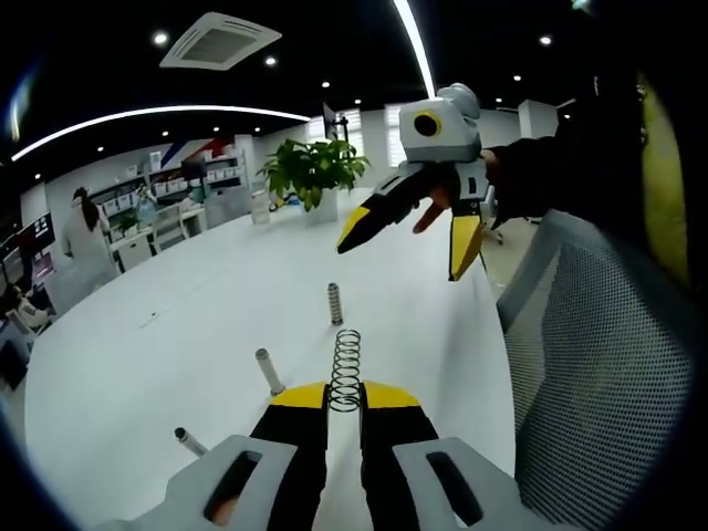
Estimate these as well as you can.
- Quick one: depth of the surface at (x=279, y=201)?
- 48.4 in
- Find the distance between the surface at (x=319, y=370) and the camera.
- 9.2 in
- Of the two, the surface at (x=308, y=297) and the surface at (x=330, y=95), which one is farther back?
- the surface at (x=330, y=95)
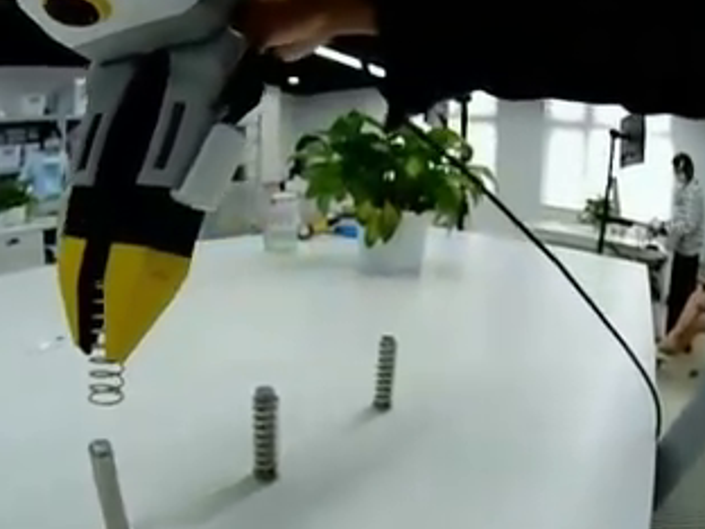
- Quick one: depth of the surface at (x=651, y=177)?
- 181.2 in
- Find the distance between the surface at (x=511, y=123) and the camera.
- 217.3 in
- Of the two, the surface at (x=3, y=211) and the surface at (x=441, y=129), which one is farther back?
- the surface at (x=3, y=211)
